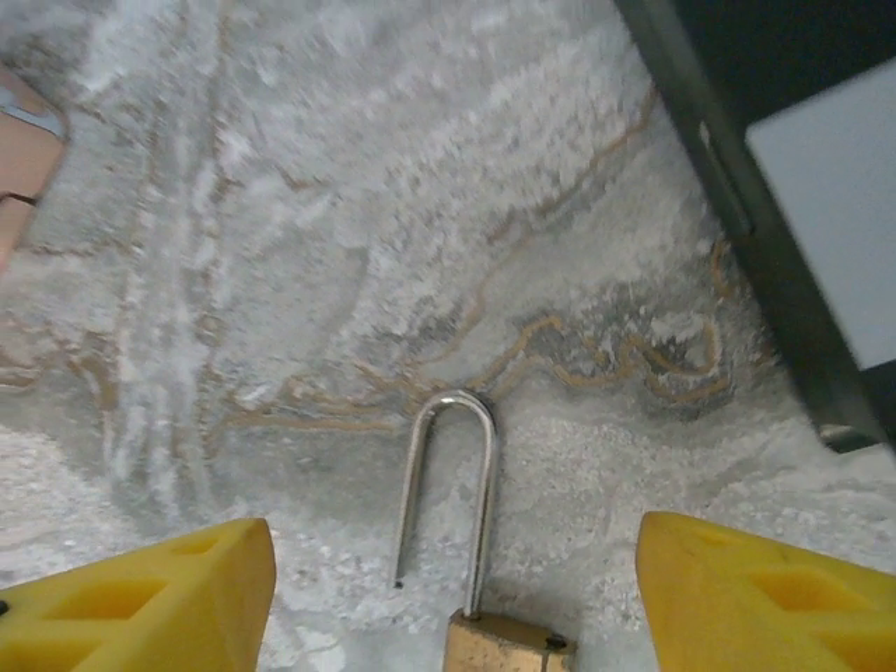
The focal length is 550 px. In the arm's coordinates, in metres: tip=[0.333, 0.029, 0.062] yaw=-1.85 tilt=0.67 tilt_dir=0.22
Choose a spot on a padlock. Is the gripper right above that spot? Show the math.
Padlock: pixel (483, 643)
Where the gripper would land: (521, 500)
Offset right in the image: about -0.008 m
Offset up in the image: about -0.031 m
Image right, in the arm's axes = (cos(yaw), sin(yaw)) = (cos(-1.85), sin(-1.85)) = (-0.276, -0.961)
Image up, in the arm's axes = (-sin(yaw), cos(yaw)) = (0.961, -0.276)
Move = offset right * image right + offset up * image up = -0.008 * (-0.276, -0.961) + (-0.031) * (0.961, -0.276) = (-0.028, 0.016) m
Target = tip + move = (0.333, 0.029) + (-0.028, 0.016) = (0.305, 0.045) m
Distance to move = sqrt((-0.028)^2 + 0.016^2) = 0.032 m
Lined up (within 0.02 m)? 0.032 >= 0.02, so no
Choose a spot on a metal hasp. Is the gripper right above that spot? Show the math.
Metal hasp: pixel (455, 398)
Where the gripper would land: (521, 500)
Offset right in the image: about -0.017 m
Offset up in the image: about 0.025 m
Image right, in the arm's axes = (cos(yaw), sin(yaw)) = (cos(-1.85), sin(-1.85)) = (-0.276, -0.961)
Image up, in the arm's axes = (-sin(yaw), cos(yaw)) = (0.961, -0.276)
Move = offset right * image right + offset up * image up = -0.017 * (-0.276, -0.961) + 0.025 * (0.961, -0.276) = (0.029, 0.009) m
Target = tip + move = (0.333, 0.029) + (0.029, 0.009) = (0.362, 0.038) m
Distance to move = sqrt(0.029^2 + 0.009^2) = 0.030 m
Lined up (within 0.02 m)? 0.030 >= 0.02, so no
